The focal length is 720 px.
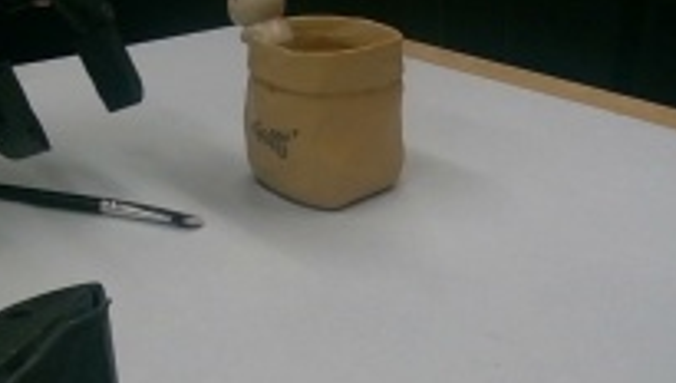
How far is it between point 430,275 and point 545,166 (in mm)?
135

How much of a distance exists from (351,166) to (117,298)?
12.2 centimetres

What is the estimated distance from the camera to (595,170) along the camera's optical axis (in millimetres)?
391

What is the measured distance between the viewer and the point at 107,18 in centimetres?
37.6

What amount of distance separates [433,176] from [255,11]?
0.407 feet

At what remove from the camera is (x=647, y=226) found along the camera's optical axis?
33.1 centimetres

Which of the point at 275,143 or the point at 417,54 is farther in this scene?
the point at 417,54

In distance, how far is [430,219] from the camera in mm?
343

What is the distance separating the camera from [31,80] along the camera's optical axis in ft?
1.818

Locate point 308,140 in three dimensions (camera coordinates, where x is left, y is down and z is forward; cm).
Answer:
(1.3, -2.3, 34.0)

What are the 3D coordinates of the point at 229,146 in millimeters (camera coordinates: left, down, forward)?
(63, -25, 433)

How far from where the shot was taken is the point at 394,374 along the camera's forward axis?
9.45 inches

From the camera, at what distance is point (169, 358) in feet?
0.829

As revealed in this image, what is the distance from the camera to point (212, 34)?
0.681m

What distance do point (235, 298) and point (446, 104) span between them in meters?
0.262

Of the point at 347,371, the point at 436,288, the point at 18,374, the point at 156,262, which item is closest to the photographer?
the point at 18,374

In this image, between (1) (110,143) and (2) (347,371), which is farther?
(1) (110,143)

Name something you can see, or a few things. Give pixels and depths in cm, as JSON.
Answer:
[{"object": "cup", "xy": [328, 110], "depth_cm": 33.3}, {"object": "brush", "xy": [70, 203], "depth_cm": 36.1}]
